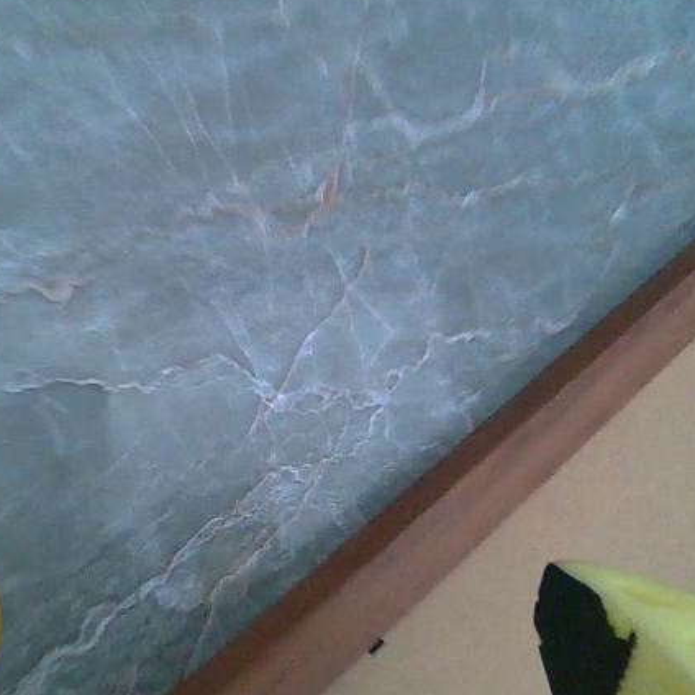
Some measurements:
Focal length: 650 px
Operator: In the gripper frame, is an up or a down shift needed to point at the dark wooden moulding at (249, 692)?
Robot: down
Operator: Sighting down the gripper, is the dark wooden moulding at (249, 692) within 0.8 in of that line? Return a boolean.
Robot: false
